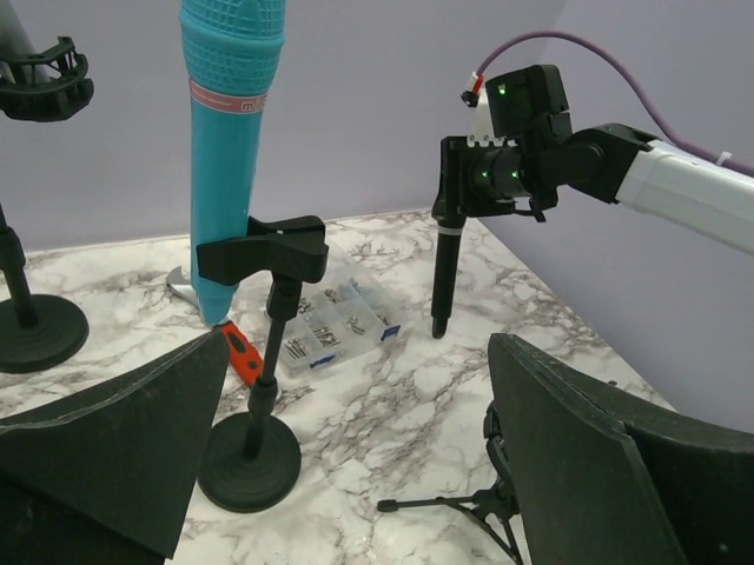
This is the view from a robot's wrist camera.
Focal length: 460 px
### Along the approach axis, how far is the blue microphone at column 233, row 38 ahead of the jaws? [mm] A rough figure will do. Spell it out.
one hundred twenty-five millimetres

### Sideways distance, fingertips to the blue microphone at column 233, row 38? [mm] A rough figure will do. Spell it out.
fifty-six millimetres left

